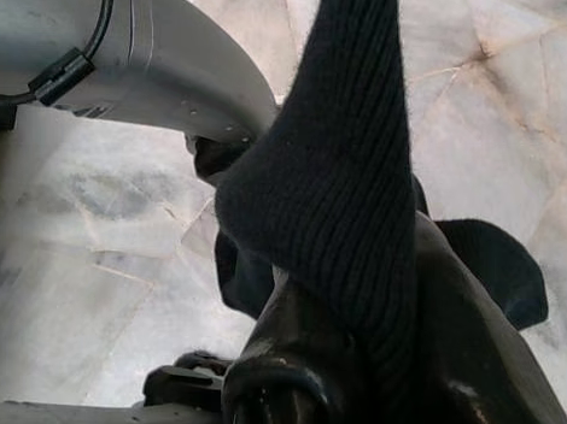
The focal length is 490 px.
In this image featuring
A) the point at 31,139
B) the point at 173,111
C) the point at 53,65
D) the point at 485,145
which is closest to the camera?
the point at 53,65

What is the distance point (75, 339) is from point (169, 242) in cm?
23.9

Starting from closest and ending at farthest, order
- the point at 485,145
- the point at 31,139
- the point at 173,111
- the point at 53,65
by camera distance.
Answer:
the point at 53,65 → the point at 173,111 → the point at 485,145 → the point at 31,139

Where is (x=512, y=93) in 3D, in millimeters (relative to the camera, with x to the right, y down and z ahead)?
(382, -198, 783)

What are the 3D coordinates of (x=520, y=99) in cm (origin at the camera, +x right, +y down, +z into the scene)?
(39.4, -18.7, 77.8)

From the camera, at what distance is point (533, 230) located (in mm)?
735

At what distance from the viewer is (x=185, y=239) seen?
866 millimetres

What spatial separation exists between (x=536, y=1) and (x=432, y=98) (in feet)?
0.835

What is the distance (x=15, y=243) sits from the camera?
3.118ft

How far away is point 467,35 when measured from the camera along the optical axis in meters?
0.822

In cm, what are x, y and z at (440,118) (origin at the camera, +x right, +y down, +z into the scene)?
(26.6, -15.7, 80.1)

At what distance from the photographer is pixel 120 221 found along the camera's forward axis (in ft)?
2.959

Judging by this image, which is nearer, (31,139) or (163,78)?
(163,78)

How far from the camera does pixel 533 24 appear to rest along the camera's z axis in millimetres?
801

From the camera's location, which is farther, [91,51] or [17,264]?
[17,264]

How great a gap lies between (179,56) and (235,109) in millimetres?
79

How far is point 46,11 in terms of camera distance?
24.2cm

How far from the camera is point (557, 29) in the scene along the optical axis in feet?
2.595

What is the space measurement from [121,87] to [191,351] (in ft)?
2.005

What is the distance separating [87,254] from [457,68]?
0.740 m

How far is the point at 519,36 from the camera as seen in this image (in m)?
0.802

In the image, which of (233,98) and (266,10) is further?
(266,10)
